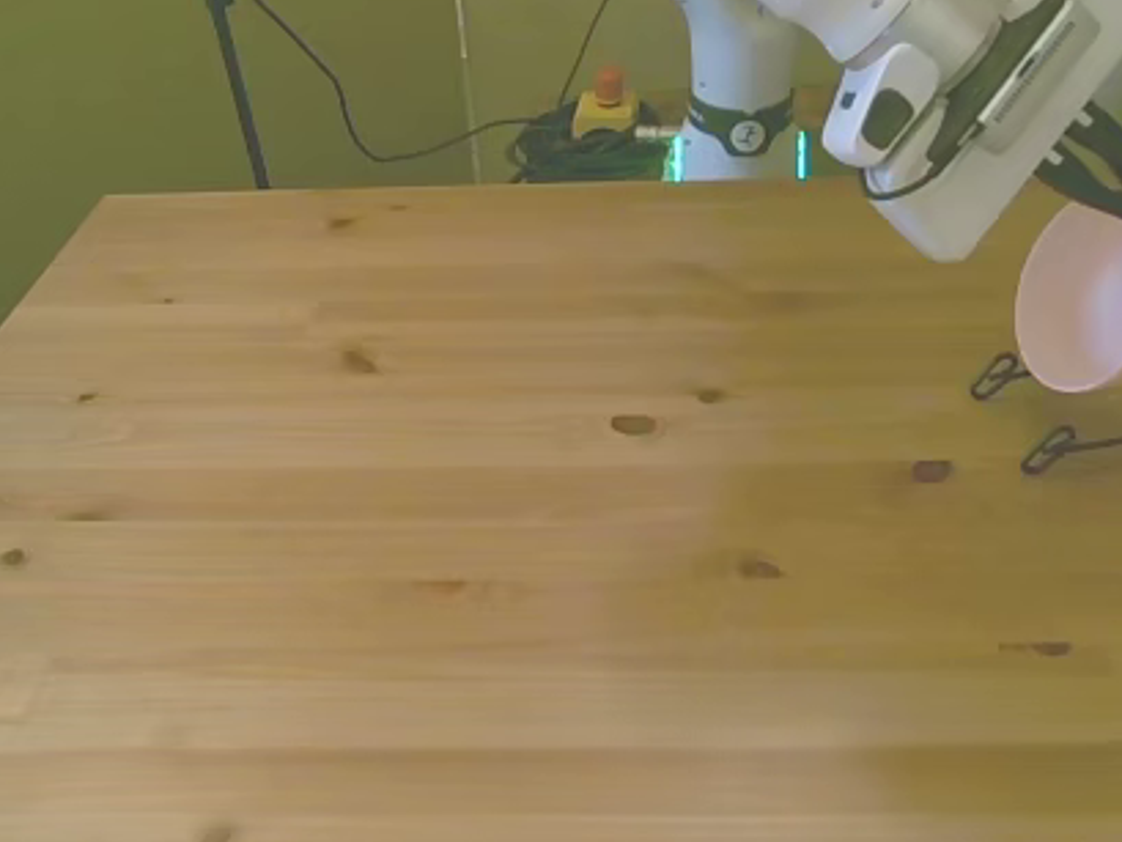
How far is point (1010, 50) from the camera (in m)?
0.603
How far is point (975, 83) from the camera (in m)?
0.592
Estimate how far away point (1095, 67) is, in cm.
60.4
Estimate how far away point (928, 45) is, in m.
0.575
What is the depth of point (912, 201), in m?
0.610
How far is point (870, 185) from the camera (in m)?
0.616
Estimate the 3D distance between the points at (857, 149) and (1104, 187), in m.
0.153
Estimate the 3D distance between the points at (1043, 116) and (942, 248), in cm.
9.2
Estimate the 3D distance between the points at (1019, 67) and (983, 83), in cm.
2.2
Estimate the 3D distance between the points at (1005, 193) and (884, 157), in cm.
7.9
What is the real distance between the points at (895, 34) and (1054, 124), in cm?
11.3
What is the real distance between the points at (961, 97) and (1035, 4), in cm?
6.5
